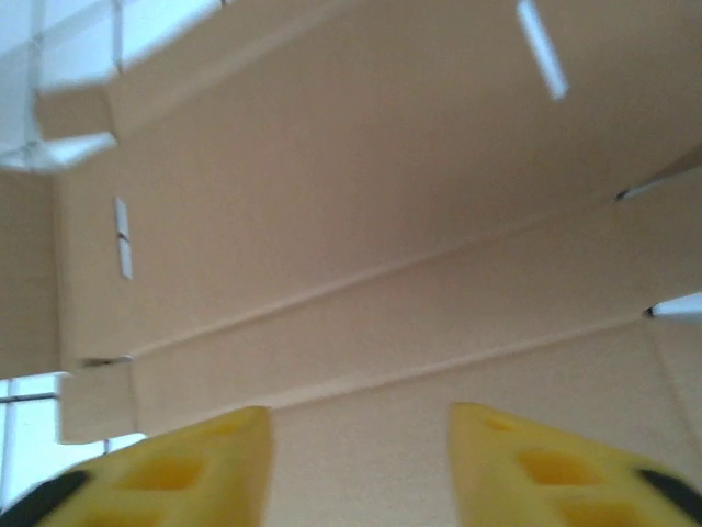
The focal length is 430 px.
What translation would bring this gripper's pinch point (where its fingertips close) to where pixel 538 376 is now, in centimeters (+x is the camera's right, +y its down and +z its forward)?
(7.6, 1.1, 8.7)

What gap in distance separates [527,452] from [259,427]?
47 mm

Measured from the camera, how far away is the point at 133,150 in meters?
0.308

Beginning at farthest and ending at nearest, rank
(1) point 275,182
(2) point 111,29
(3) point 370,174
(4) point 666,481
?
(2) point 111,29
(1) point 275,182
(3) point 370,174
(4) point 666,481

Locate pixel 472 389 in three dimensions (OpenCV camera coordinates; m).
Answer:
(0.053, 0.053, 0.190)

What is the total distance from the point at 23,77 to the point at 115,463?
0.454m

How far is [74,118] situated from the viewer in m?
0.339

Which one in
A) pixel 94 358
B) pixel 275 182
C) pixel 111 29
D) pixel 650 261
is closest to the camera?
pixel 650 261

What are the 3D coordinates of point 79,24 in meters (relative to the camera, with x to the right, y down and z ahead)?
(-0.229, -0.205, 0.362)

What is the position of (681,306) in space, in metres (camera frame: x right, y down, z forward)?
(0.127, 0.015, 0.164)

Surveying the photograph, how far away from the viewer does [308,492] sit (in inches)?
8.30

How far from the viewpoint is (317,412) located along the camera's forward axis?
21.7 cm

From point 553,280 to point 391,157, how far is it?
0.099 metres

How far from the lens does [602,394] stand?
170 millimetres

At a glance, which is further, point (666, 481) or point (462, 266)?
point (462, 266)

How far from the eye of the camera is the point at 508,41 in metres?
0.210

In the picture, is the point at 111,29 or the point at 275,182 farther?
the point at 111,29

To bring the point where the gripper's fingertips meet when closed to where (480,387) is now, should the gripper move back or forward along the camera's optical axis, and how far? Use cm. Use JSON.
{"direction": "forward", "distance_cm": 9.5}

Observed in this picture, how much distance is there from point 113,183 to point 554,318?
0.980 feet

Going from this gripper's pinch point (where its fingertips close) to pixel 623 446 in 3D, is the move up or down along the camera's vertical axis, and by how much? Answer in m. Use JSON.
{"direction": "down", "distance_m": 0.034}

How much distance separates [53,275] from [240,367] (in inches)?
7.37

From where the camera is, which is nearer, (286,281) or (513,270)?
(513,270)

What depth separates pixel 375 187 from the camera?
226mm

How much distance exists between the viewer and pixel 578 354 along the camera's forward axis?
175mm

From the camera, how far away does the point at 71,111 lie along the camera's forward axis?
1.110ft

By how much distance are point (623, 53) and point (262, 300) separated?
210 millimetres

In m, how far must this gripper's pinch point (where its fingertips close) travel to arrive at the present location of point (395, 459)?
0.119
